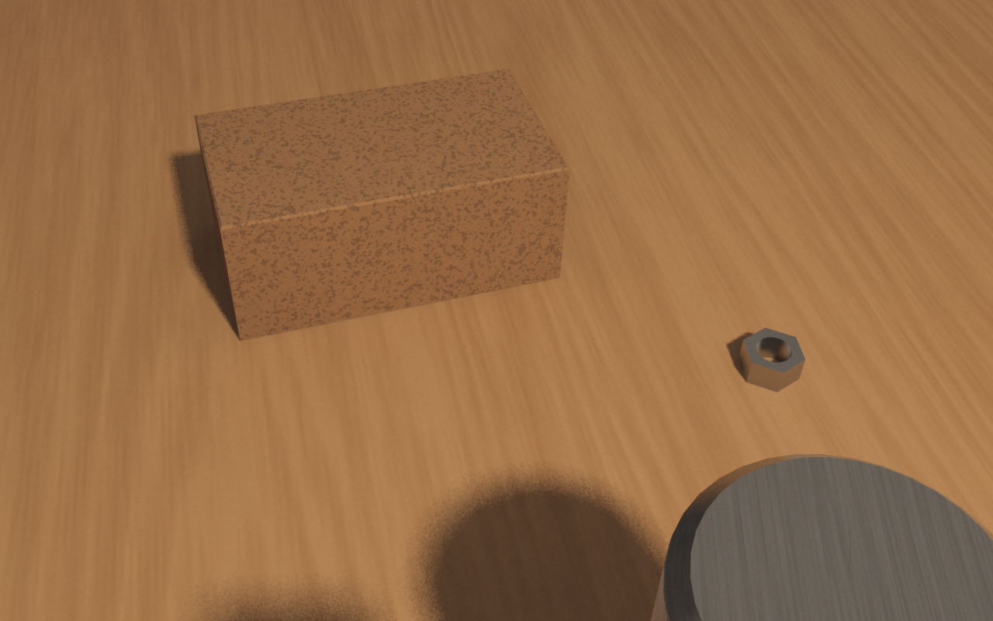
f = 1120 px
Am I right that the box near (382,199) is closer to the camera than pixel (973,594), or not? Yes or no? no
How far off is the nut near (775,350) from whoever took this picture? 15.9 inches
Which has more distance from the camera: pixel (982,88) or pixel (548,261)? pixel (982,88)
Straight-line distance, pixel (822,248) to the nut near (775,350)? 2.8 inches
